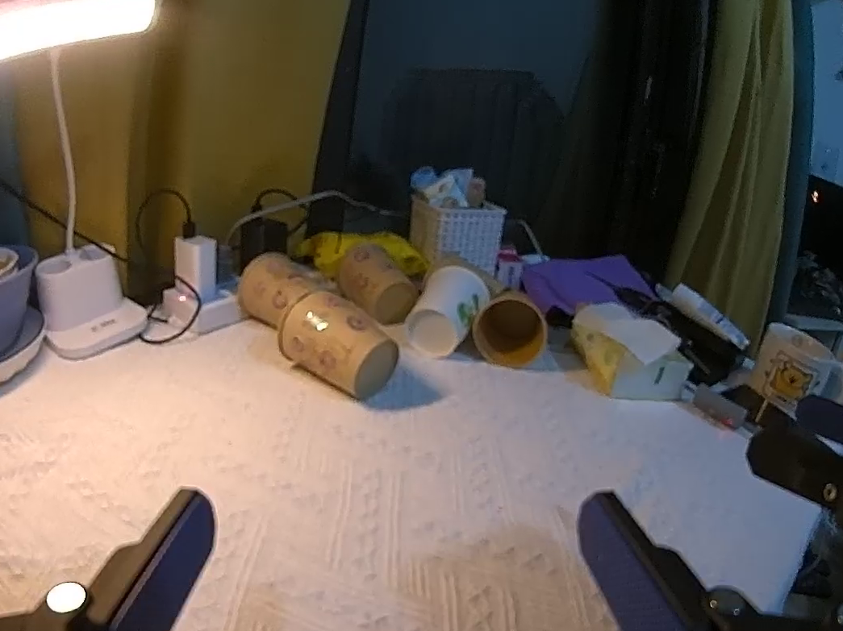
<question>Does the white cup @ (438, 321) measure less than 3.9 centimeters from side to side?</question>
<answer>no</answer>
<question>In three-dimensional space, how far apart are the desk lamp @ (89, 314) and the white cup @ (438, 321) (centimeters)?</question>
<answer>Approximately 34.4 centimeters.</answer>
